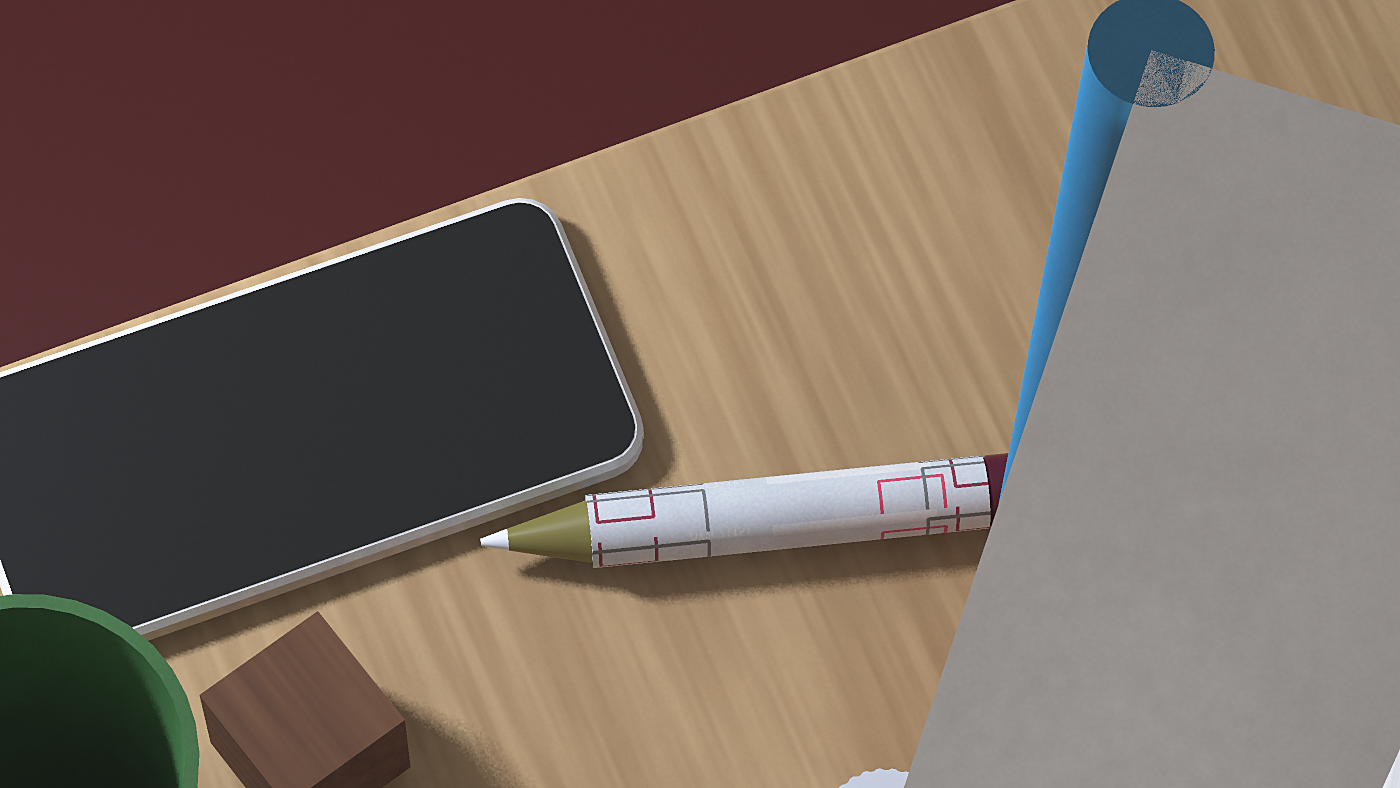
(1) Estimate the camera's range to the point at <462, 252>.
Solution: From the viewpoint of this photo, the point at <462, 252> is 117.9 centimeters away.
(2) What is the distance between the camera and the point at <92, 675>?
Solution: The point at <92, 675> is at a depth of 105.3 centimeters.
(3) For the log: distance between the point at <392, 214> and the phone near <311, 423>?
Solution: The distance of the point at <392, 214> from the phone near <311, 423> is about 95.7 centimeters.
(4) In this photo, does the cube near <306, 717> lie less than 60 centimeters from the point the shot was taken from?
Solution: Nope.
(5) What's the 3D distance the marker near <766, 513> to the point at <462, 252>?
Solution: In the real scene, the marker near <766, 513> and the point at <462, 252> are separated by 10.1 centimeters, point to point.
